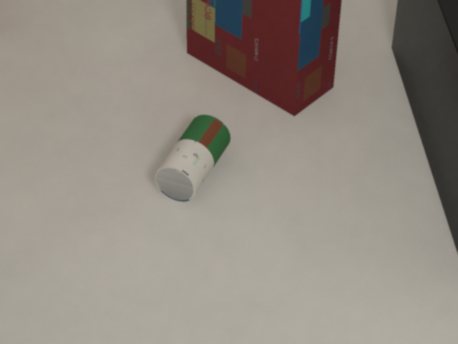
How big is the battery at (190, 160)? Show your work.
Real size ≈ 5.5 cm
Endpoints: (167, 196), (217, 119)
Size in the image = √((217 − 167)² + (196 − 119)²) = 92 px
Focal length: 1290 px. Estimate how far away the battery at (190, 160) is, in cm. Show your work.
Distance = focal length × real size / size in the image = 1290 × 5.5 / 92 = 77.1 cm
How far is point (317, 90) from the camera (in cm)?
80.9
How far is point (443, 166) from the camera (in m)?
0.740
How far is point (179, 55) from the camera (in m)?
0.846
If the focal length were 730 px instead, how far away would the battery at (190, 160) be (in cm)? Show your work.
Distance = focal length × real size / size in the image = 730 × 5.5 / 92 = 43.6 cm
